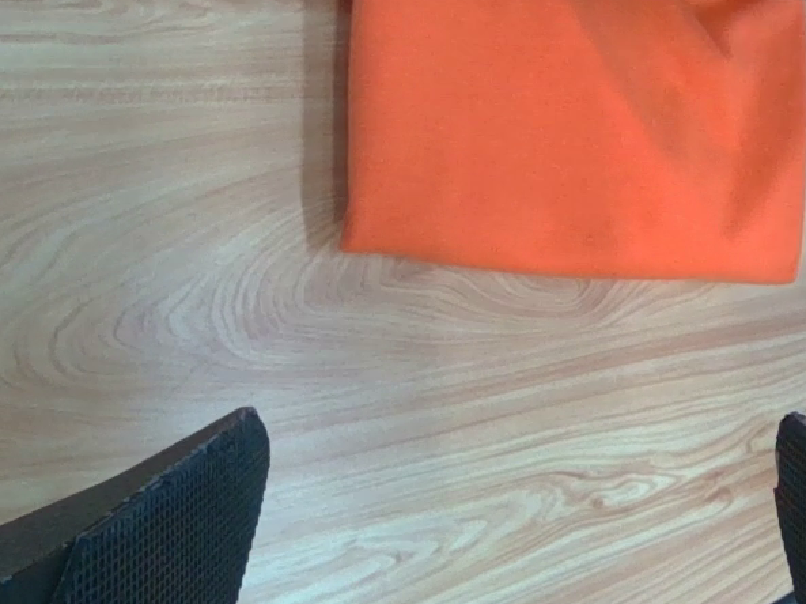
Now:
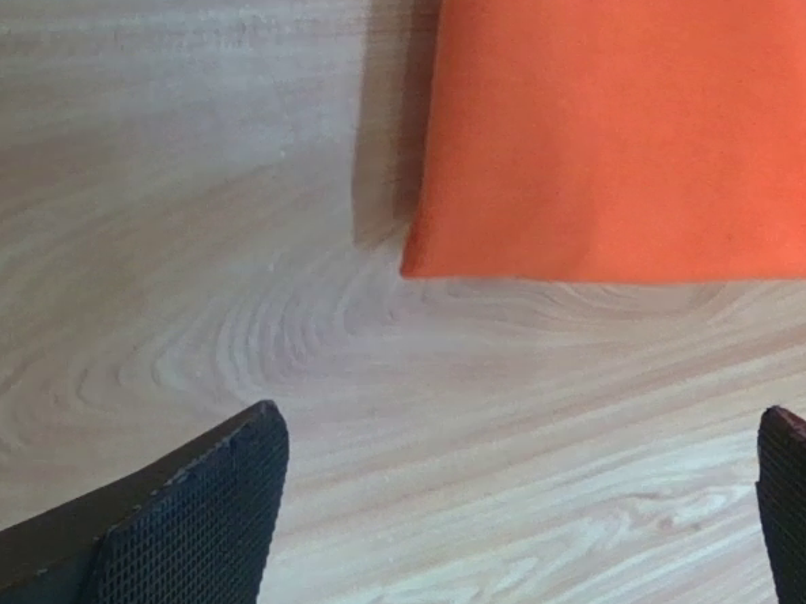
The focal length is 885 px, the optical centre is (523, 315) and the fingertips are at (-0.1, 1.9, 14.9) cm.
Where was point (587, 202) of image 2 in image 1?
[471, 199]
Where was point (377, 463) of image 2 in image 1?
[339, 417]
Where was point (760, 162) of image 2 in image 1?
[600, 179]
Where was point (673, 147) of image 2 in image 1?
[530, 163]
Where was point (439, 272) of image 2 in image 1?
[367, 247]
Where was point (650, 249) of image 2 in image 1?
[527, 238]
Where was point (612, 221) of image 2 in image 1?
[493, 213]
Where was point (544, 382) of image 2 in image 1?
[469, 363]
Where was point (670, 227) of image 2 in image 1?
[540, 222]
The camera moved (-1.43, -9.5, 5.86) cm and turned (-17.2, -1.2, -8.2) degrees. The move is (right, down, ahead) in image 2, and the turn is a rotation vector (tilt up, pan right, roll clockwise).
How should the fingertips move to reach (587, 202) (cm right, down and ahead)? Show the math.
Match in image 1: (471, 199)
Lens distortion: small
Corrected for the turn = (471, 199) rotated by (17.2, 1.2, 8.2) degrees = (525, -96)
Shift in y = -96 − 202 = -298 px
Pixels from centre = -96 − 315 = -411 px
Depth = (focal length × move down − pixels from centre × move ahead) ÷ shift = (885 × (-9.5) − (-411) × 5.86) ÷ (-298) = (-8407.5 − (-2408.46)) ÷ (-298) = -5999.04 ÷ (-298) = 20.1 cm
Right of the camera = (x − centre x) × depth ÷ focal length = (587 − 523) × 20.1 ÷ 885 = 1.5 cm
Down from the camera = (y − centre y) × depth ÷ focal length = (202 − 315) × 20.1 ÷ 885 = -2.6 cm
Offset = (right, down, depth) − fingertips = (1.5, -2.6, 20.1) − (-0.1, 1.9, 14.9) = (1.6, -4.5, 5.2) cm
Would closing now pinch that exact spot? no
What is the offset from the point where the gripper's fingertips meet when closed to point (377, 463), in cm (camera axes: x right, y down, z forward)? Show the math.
Match in image 1: (339, 417)
Lens distortion: small
Corrected for the turn = (339, 417) rotated by (17.2, 1.2, 8.2) degrees = (362, 123)
Shift in y = 123 − 463 = -340 px
Pixels from centre = 123 − 315 = -192 px
Depth = (focal length × move down − pixels from centre × move ahead) ÷ shift = (885 × (-9.5) − (-192) × 5.86) ÷ (-340) = (-8407.5 − (-1125.12)) ÷ (-340) = -7282.38 ÷ (-340) = 21.4 cm
Right of the camera = (x − centre x) × depth ÷ focal length = (377 − 523) × 21.4 ÷ 885 = -3.5 cm
Down from the camera = (y − centre y) × depth ÷ focal length = (463 − 315) × 21.4 ÷ 885 = 3.6 cm
Offset = (right, down, depth) − fingertips = (-3.5, 3.6, 21.4) − (-0.1, 1.9, 14.9) = (-3.4, 1.7, 6.5) cm
Would closing now pinch that exact spot? no
